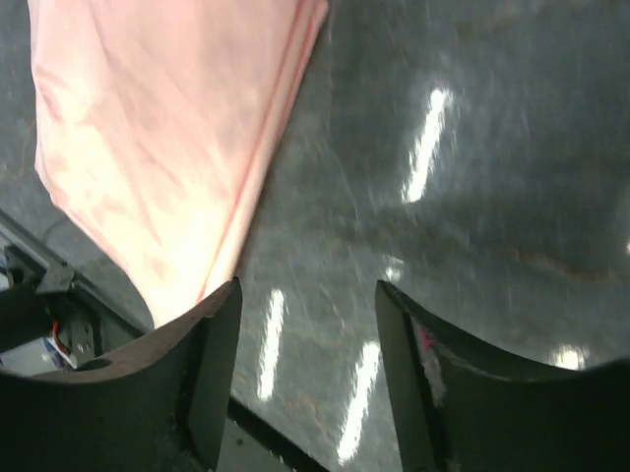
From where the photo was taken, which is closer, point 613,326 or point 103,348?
point 613,326

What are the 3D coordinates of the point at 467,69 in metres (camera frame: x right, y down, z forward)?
(0.052, -0.057, 0.129)

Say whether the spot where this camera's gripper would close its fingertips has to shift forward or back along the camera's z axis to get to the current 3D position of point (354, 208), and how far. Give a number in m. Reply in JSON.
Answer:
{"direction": "forward", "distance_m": 0.020}

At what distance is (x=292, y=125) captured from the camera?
17.6cm

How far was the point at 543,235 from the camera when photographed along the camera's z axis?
0.423 feet

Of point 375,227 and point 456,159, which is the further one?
point 375,227

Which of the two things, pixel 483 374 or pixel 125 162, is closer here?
pixel 483 374

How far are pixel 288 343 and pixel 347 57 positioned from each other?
0.490ft

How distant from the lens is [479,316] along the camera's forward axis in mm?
149

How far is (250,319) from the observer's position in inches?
9.09

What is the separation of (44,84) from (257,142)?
0.234 meters

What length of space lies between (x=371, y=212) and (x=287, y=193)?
0.046m

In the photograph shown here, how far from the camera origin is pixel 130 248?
29.3 centimetres

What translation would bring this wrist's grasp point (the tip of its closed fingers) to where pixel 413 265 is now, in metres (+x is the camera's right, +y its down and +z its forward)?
(0.044, -0.009, 0.011)

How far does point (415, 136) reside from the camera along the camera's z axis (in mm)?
145

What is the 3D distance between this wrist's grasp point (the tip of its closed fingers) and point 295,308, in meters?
0.061

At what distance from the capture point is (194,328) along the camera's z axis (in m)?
0.097

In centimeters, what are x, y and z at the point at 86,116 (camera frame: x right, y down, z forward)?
(-16.8, -8.9, 28.2)

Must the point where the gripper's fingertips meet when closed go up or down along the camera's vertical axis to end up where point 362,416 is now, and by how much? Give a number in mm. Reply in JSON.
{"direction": "down", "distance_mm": 72}

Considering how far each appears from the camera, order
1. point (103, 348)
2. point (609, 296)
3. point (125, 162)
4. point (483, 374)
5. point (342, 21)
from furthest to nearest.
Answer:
point (103, 348)
point (125, 162)
point (342, 21)
point (609, 296)
point (483, 374)

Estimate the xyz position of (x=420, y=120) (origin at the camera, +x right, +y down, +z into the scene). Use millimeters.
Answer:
(40, -43, 143)

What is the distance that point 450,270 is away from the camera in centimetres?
15.1

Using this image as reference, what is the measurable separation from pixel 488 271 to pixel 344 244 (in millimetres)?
63

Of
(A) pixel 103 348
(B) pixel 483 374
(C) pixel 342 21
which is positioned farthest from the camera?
(A) pixel 103 348

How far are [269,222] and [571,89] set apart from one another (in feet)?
0.452

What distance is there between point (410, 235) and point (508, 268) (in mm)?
38

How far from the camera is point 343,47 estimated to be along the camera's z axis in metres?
0.153
